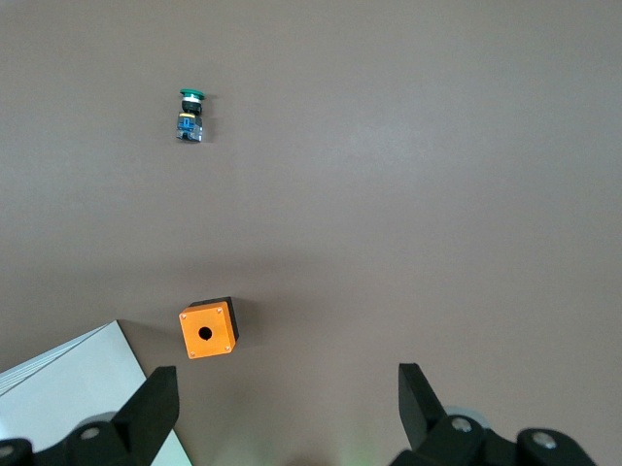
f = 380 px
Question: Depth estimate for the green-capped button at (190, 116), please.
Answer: 596 millimeters.

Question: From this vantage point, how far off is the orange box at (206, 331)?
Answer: 617 millimeters.

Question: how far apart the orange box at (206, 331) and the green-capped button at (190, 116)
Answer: 350 millimeters.

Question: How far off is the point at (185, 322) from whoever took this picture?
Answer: 606 millimeters.

